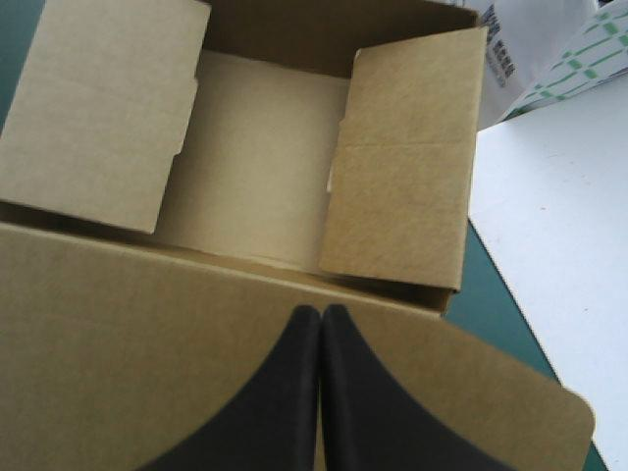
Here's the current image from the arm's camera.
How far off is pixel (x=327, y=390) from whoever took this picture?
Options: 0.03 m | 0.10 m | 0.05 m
0.10 m

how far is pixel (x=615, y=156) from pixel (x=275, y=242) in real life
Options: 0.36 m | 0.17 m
0.36 m

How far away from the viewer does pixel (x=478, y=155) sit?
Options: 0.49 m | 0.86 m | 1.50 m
0.49 m

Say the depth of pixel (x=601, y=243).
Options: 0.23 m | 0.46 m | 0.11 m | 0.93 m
0.46 m

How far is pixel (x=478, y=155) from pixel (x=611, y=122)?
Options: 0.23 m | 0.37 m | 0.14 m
0.14 m

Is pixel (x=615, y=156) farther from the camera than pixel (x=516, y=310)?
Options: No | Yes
Yes

